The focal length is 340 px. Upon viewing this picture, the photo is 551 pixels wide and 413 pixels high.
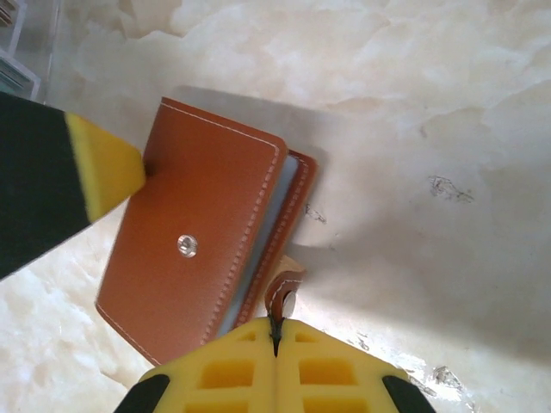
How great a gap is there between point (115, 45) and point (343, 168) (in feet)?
0.45

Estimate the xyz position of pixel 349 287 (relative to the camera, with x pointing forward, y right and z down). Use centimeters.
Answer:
(13.9, 3.0, 3.2)

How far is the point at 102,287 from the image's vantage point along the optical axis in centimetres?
15.6

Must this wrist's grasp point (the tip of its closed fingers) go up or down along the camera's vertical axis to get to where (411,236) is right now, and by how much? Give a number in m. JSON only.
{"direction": "up", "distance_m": 0.025}

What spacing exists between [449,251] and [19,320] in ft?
0.79

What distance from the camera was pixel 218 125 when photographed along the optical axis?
12.9 cm

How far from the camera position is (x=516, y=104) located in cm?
11.7

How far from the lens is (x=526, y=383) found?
0.12 m

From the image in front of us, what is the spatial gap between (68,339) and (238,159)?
0.511 feet

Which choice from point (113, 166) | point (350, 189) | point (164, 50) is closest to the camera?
point (113, 166)

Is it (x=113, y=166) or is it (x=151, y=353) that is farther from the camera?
(x=151, y=353)

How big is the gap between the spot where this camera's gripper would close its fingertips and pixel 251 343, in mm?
19

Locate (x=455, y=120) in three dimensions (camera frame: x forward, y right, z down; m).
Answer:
(0.124, 0.066, -0.033)

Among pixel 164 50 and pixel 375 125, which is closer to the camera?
pixel 375 125

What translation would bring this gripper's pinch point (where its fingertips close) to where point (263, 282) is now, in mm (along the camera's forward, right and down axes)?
(44, -5, -6)

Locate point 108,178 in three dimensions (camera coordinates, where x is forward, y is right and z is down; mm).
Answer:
(114, -56, -11)

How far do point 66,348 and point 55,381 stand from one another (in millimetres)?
23

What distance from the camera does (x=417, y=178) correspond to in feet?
0.42

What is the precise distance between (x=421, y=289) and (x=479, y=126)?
0.210ft

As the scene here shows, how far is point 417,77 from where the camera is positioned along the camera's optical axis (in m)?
0.13

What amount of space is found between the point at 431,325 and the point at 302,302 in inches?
2.01

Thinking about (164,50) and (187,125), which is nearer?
(187,125)

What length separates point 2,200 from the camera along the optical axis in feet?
0.30

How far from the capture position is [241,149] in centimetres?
12.4

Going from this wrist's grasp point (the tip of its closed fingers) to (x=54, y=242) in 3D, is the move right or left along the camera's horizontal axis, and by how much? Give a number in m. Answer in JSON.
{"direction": "left", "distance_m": 0.066}

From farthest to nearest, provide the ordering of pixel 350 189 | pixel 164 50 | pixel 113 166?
pixel 164 50 > pixel 350 189 > pixel 113 166

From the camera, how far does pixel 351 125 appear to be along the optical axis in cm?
13.7
